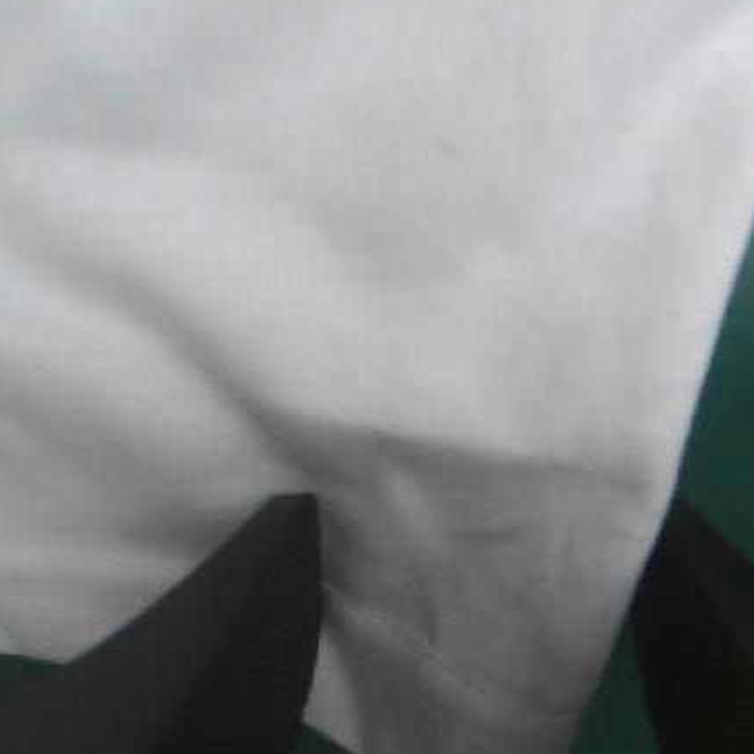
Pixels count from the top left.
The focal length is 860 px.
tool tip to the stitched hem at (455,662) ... 0.015 metres
